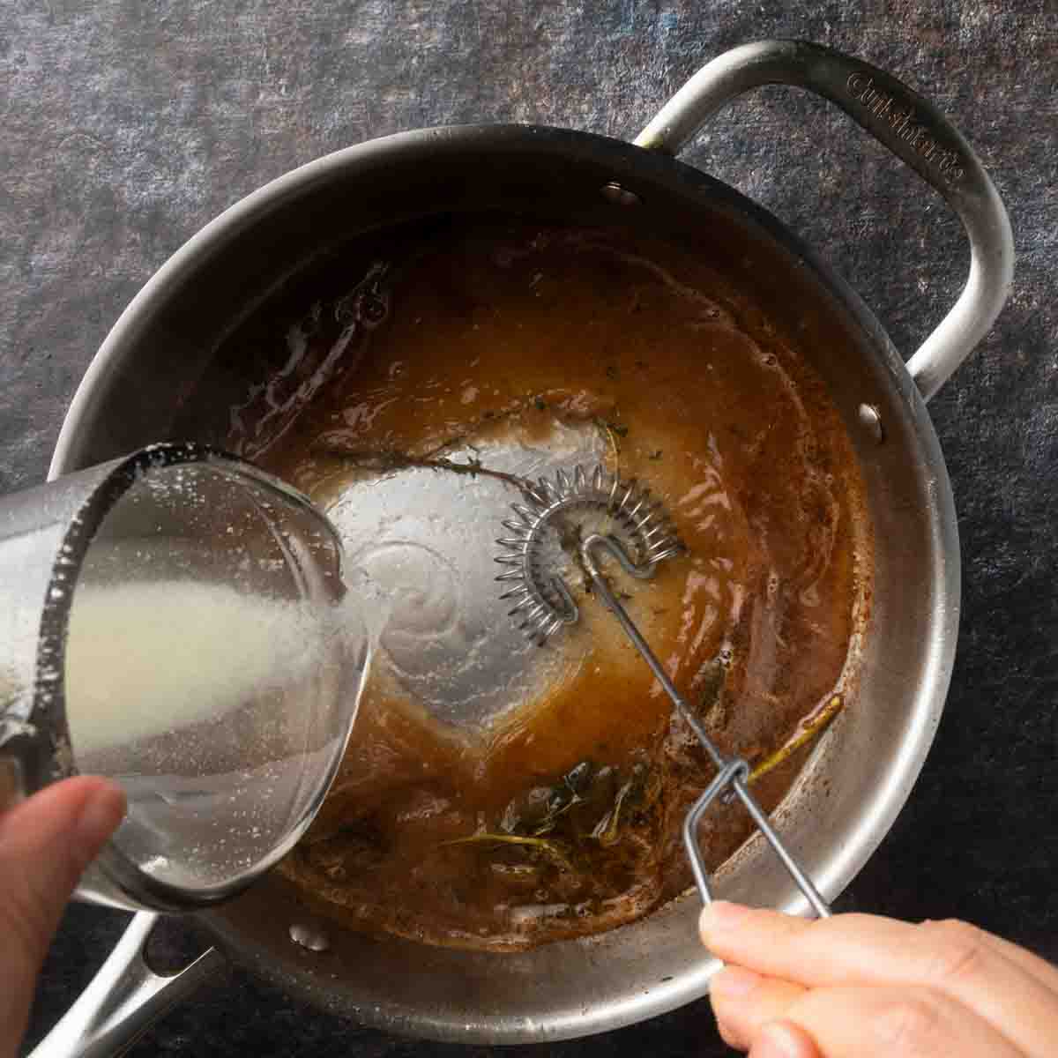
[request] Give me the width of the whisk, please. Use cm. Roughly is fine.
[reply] I'd put it at 6 cm.
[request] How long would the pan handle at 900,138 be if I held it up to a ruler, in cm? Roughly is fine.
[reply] Roughly 10 cm.
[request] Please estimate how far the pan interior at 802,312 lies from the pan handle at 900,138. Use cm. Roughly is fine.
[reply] Straight line: 6 cm.
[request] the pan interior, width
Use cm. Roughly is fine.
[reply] Roughly 27 cm.
